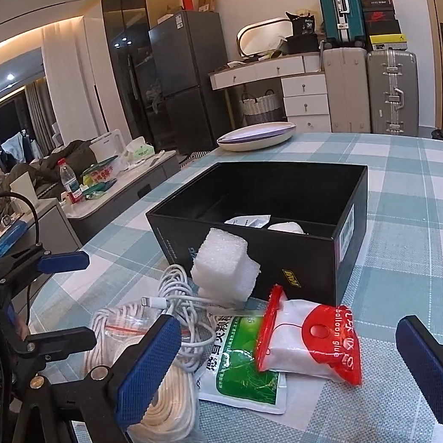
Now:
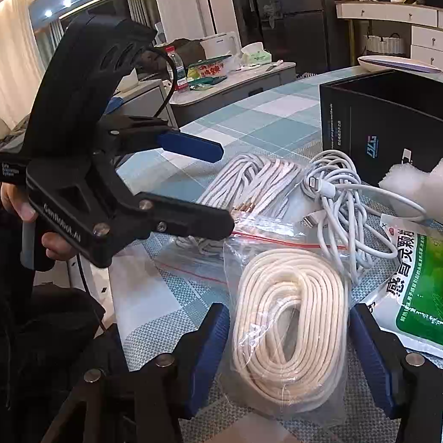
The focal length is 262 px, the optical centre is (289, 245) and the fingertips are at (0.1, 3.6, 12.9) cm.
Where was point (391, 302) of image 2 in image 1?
[209, 375]
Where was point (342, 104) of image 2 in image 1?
[163, 226]
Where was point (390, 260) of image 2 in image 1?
[212, 343]
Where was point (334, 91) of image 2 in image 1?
[153, 219]
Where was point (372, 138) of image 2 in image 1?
[191, 250]
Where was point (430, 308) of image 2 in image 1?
[241, 375]
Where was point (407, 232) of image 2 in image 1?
[225, 318]
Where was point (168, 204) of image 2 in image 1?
[45, 339]
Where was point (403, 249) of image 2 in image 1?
[217, 333]
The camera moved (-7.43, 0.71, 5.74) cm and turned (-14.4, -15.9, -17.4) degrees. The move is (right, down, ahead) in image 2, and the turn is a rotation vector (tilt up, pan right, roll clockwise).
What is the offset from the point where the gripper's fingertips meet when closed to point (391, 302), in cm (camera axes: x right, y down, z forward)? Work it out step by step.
Same point in image 1: (209, 375)
Lens distortion: too large to triangulate
Estimated depth ≈ 11.7 cm
Right of the camera ≈ 4.9 cm
Down from the camera ≈ 2.7 cm
From the fingertips = (right, down, depth) - fingertips = (4.9, 2.7, 11.7) - (0.1, 3.6, 12.9) = (4.8, -0.9, -1.2) cm
If I closed now, would that point be between the fingertips? maybe
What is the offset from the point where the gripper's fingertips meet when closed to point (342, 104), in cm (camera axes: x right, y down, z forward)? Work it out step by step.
Same point in image 1: (163, 226)
Lens distortion: too large to triangulate
Estimated depth ≈ 17.0 cm
Right of the camera ≈ 3.9 cm
Down from the camera ≈ -10.4 cm
From the fingertips = (right, down, depth) - fingertips = (3.9, -10.4, 17.0) - (0.1, 3.6, 12.9) = (3.8, -14.0, 4.1) cm
If I closed now, would that point be between the fingertips? no
